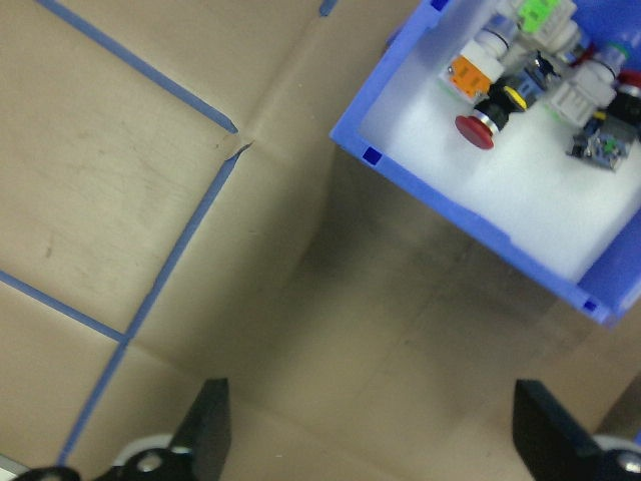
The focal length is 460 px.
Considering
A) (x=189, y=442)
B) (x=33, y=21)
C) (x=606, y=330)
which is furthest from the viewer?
(x=606, y=330)

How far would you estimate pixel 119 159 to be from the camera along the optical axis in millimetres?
413

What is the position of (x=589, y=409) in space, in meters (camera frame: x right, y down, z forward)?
(0.285, 0.181, 0.497)

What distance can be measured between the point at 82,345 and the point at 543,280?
42.3 cm

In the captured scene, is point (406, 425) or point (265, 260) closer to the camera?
point (265, 260)

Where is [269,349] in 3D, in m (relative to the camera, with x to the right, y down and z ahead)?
(-0.055, 0.109, 0.465)

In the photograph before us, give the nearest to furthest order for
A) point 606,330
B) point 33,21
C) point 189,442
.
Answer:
point 189,442
point 33,21
point 606,330

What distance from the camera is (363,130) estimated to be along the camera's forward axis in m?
0.403

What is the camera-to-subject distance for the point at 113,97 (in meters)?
0.400

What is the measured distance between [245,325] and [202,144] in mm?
178

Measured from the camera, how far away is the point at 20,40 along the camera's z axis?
1.263ft

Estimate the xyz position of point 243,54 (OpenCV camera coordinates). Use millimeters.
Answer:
(-69, -159, 395)

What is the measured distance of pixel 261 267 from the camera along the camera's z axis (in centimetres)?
44.4

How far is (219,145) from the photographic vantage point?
41.4 cm

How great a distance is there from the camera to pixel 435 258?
1.472 ft

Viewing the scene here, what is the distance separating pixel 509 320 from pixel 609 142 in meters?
0.189

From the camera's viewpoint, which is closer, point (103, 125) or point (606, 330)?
point (103, 125)

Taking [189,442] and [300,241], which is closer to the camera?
[189,442]

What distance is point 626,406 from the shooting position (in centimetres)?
49.8

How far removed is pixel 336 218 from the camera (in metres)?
0.435

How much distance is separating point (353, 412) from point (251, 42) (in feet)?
1.223

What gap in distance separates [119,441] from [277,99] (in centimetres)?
38.4

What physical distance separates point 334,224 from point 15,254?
0.298 m
